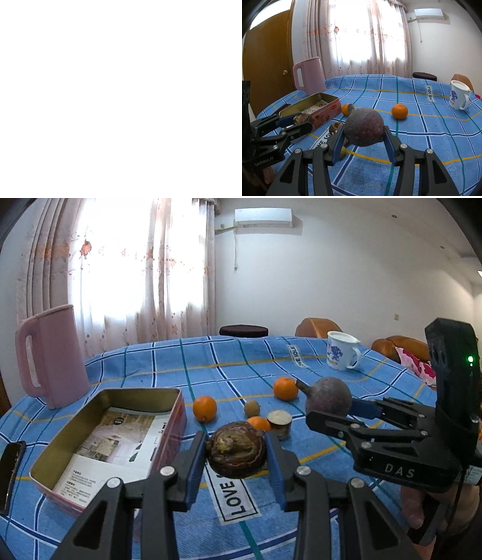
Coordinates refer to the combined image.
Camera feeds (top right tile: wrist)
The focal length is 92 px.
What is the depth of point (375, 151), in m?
0.159
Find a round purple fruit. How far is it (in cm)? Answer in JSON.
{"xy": [364, 129], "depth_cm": 9.2}
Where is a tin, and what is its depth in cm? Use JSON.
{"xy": [326, 113], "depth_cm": 24.8}
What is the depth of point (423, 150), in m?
0.135
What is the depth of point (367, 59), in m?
1.361
